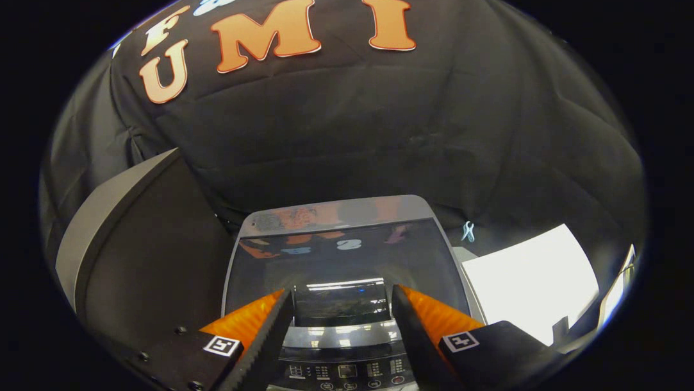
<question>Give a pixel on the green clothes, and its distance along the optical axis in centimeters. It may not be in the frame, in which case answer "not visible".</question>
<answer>not visible</answer>
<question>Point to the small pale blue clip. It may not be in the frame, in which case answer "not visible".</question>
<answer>column 468, row 230</answer>
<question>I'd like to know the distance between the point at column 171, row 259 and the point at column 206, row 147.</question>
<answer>76.4cm</answer>
